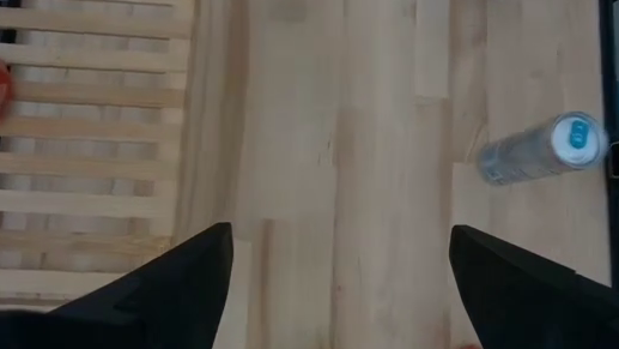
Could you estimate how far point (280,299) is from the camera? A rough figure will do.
It's roughly 432 mm from the lens.

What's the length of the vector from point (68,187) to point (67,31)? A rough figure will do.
They're about 116 mm apart.

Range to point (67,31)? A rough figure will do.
About 291 mm.

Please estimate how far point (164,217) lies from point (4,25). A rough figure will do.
Approximately 186 mm.

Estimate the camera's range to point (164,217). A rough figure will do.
274 mm or so.

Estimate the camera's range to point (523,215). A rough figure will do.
About 457 mm from the camera.

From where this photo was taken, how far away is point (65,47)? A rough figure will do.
Its depth is about 288 mm.

